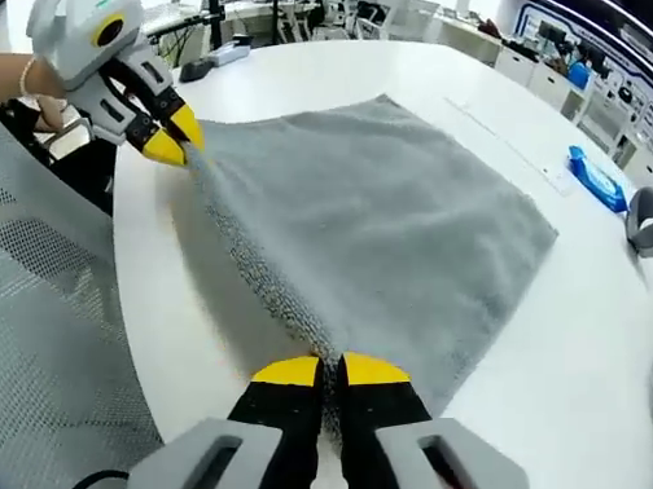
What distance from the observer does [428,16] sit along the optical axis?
1.58 meters

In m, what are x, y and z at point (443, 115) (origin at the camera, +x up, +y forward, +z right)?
(0.216, 0.397, 0.199)

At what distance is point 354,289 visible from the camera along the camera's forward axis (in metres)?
0.20

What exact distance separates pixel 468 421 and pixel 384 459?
15.5cm

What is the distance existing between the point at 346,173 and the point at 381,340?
0.563ft

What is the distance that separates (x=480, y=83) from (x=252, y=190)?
2.336 feet

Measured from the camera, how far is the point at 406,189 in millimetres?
271

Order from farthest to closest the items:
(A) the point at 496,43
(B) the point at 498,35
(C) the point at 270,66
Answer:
(B) the point at 498,35
(A) the point at 496,43
(C) the point at 270,66

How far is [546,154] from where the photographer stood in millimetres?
383

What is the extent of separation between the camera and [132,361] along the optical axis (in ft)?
0.51

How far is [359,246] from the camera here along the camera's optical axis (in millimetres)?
226

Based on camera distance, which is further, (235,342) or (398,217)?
(398,217)

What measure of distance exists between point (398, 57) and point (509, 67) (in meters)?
2.28

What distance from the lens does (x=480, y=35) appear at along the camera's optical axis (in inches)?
77.08

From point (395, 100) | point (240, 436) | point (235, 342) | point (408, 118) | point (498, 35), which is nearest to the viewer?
point (240, 436)

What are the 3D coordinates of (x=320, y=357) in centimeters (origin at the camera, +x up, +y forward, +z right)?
(-4.6, 10.4, -0.2)

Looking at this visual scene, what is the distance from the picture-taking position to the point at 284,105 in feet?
1.21

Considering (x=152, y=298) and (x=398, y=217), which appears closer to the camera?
(x=152, y=298)

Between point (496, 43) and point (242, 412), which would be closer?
point (242, 412)

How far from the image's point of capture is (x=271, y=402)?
7.2 centimetres

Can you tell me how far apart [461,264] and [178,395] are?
0.814 ft

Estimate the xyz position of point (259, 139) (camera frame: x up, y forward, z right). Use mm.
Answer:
(126, 304, -80)

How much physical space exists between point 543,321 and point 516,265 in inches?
2.53
